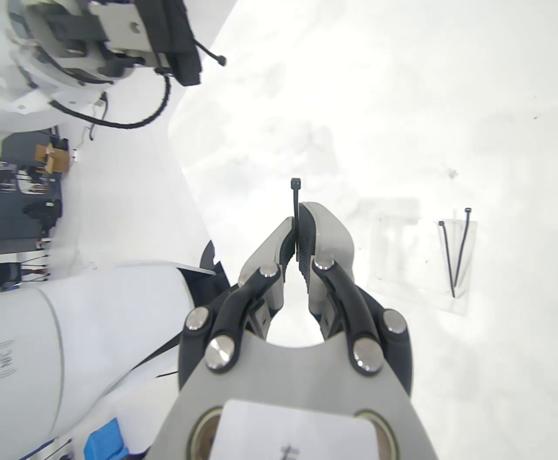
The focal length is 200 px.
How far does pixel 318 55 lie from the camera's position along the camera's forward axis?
30.5 centimetres

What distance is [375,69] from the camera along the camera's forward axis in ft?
0.86

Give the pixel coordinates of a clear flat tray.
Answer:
[418,257]

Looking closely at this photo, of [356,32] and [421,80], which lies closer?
[421,80]

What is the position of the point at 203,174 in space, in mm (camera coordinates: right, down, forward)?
(-210, -92, 442)

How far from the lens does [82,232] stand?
286.7 cm

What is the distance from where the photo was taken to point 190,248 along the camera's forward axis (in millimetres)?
1666

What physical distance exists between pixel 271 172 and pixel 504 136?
11.72 inches

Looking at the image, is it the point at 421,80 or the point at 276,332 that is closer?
the point at 421,80

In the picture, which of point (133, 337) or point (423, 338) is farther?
point (133, 337)

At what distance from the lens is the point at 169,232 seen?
5.963 ft

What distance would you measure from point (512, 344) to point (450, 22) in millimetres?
357

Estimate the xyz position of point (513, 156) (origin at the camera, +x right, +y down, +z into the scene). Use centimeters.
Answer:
(22.1, -6.0, 19.7)

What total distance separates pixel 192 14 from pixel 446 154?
2.32m

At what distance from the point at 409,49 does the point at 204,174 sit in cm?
41.9

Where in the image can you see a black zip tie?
[296, 195]

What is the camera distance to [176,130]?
49.3cm

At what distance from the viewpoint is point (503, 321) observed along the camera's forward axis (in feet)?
0.65

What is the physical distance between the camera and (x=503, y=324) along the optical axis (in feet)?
0.65
